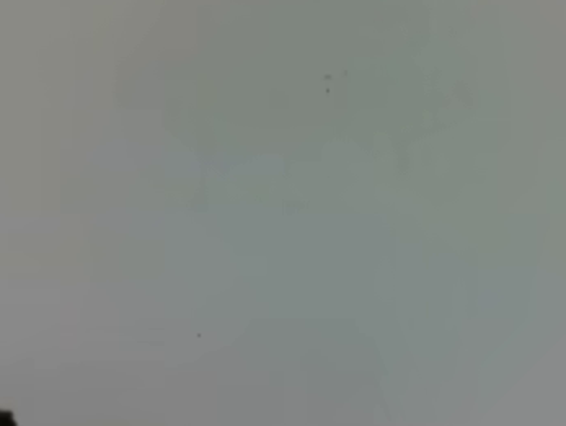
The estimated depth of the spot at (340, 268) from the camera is 410 millimetres.
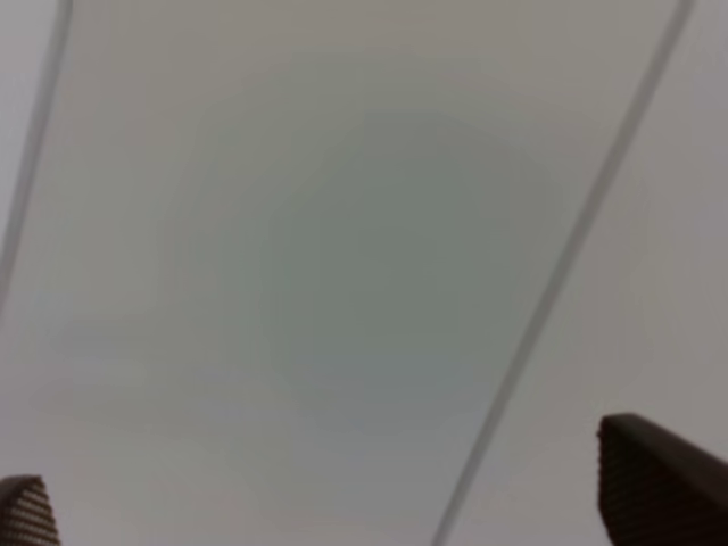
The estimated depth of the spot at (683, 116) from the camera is 408 millimetres.
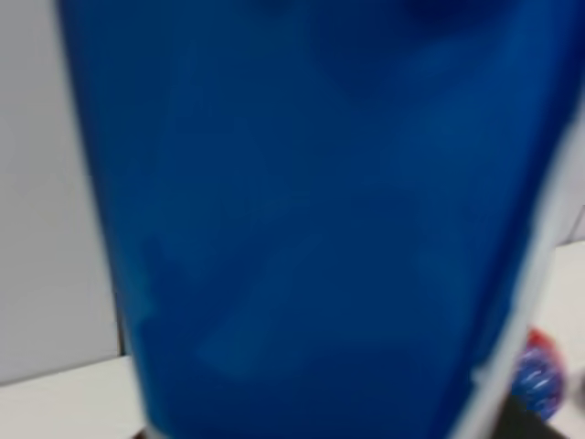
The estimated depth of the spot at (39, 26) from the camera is 241 millimetres.
